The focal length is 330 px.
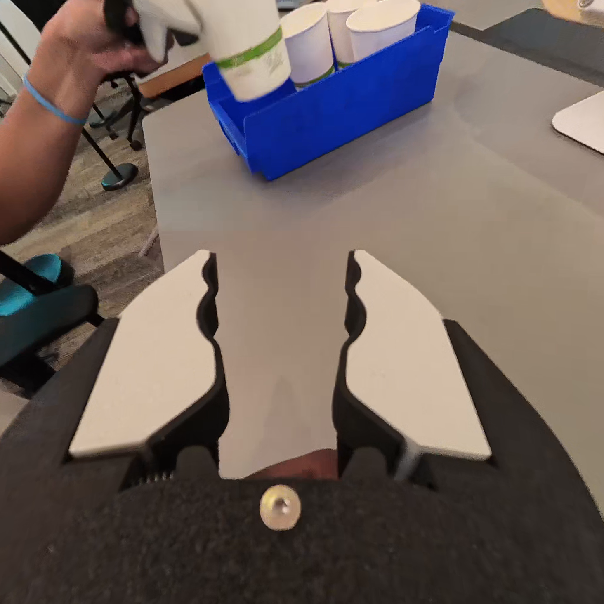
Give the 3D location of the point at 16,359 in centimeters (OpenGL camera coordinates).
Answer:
(-39.6, -7.8, -44.4)

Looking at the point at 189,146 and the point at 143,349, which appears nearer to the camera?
the point at 143,349

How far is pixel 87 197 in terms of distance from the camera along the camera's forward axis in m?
1.99

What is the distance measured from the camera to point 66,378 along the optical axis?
72 mm

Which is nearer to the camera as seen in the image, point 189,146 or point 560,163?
point 560,163

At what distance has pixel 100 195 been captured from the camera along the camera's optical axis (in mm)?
1959

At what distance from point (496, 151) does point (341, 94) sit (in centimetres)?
19.4

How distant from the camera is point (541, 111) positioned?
1.327 ft

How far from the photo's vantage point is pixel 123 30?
0.895ft

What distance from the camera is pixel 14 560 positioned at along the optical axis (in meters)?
0.05

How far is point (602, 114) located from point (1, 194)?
716 millimetres

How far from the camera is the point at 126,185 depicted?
1.95 m

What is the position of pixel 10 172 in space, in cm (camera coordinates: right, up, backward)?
(-36.2, 16.1, -38.0)

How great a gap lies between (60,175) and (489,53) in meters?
0.65

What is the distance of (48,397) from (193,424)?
0.102ft

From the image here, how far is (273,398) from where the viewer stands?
29.4 centimetres

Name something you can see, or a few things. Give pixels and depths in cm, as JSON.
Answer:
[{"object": "grey table", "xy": [489, 225], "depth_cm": 33.7}, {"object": "blue bin", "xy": [338, 113], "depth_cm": 41.0}]

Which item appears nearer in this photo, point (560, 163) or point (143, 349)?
point (143, 349)
